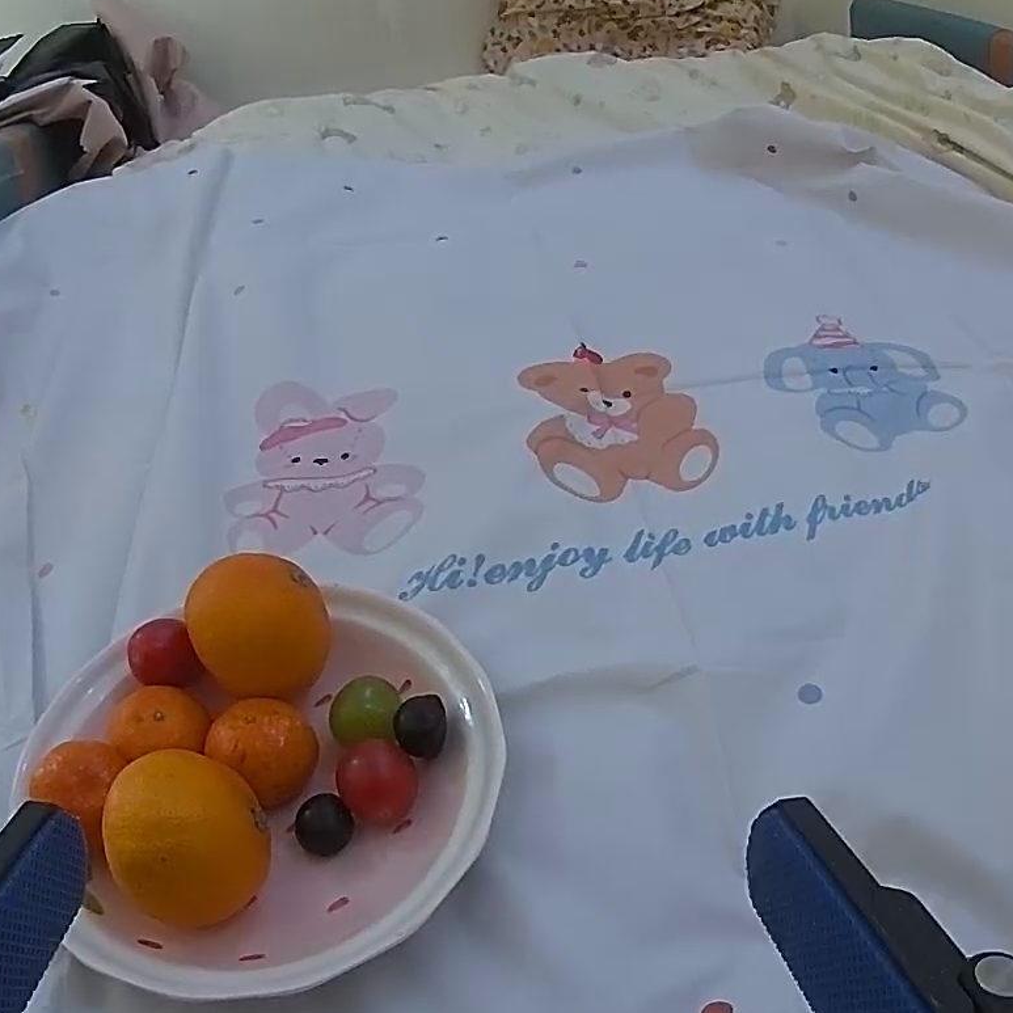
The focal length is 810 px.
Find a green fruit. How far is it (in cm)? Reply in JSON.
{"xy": [364, 709], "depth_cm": 31.3}
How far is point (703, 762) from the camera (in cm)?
28.5
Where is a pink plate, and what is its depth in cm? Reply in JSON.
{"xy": [320, 916], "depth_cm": 26.7}
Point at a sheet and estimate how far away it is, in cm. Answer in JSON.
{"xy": [954, 526], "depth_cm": 33.5}
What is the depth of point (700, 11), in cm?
129.6
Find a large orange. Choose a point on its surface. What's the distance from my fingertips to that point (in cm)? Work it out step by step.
Where the fingertips would meet: pixel (423, 801), depth ≈ 12.9 cm
Large orange: pixel (254, 608), depth ≈ 31.2 cm
Ahead = object depth − fingertip depth = 31.2 − 12.9 = 18.3 cm
Right of the fingertips ≈ -6.4 cm
Down from the fingertips ≈ -2.5 cm
Straight-line distance = √(ahead² + right² + down²) = √(18.3² + (-6.4)² + (-2.5)²) = 19.5 cm
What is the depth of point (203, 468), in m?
0.466
